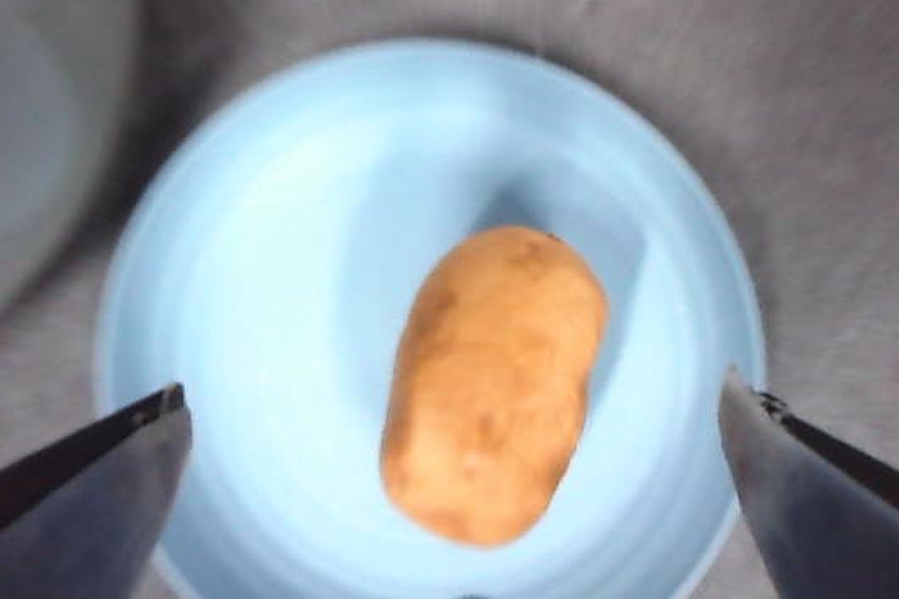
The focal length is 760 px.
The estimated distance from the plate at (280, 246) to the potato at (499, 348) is 9.0 cm.
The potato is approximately 5.3 cm in width.
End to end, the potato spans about 8.9 cm.
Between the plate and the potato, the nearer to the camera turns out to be the potato.
